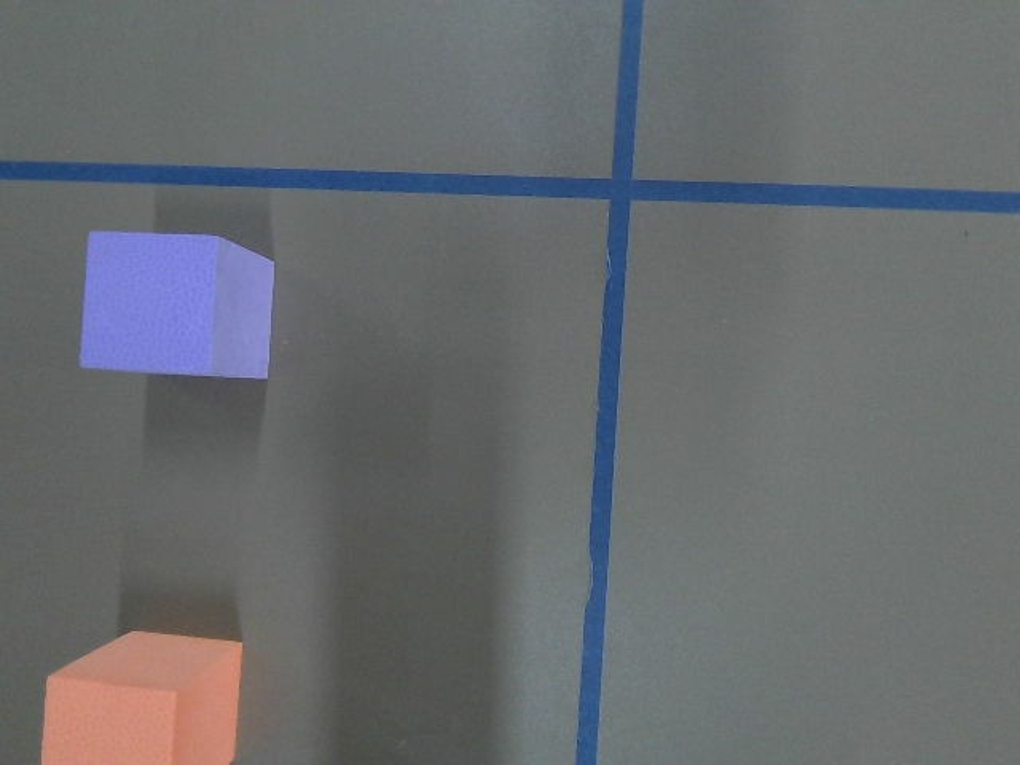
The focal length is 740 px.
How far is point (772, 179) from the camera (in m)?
0.358
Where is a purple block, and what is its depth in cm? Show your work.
Location: (179, 303)
Edge pixels: (173, 374), (182, 234)
Span in the image = sqrt((182 - 173)^2 + (374 - 234)^2) = 140 px
Actual span: about 6.1 cm
Depth = focal length * actual span / span in the image = 740 * 6.1 / 140 = 32.2 cm
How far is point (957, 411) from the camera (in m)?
0.350
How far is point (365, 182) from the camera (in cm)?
37.5
